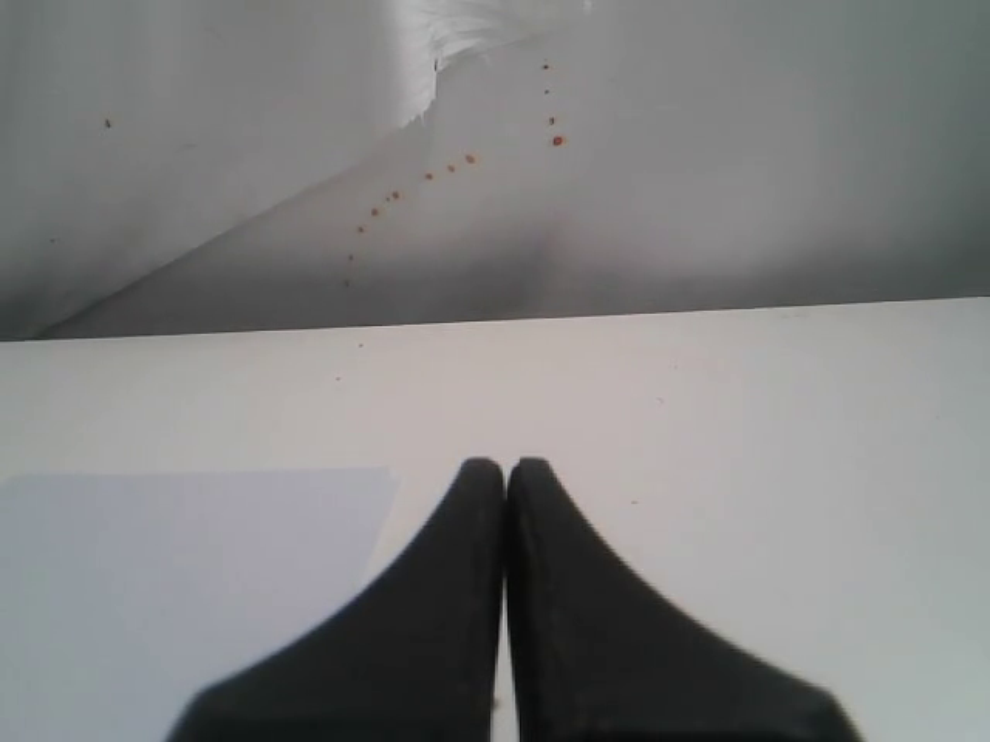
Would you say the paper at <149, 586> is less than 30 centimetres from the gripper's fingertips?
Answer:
No.
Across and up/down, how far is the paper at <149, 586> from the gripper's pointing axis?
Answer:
20.8 centimetres to the left; 23.1 centimetres down.
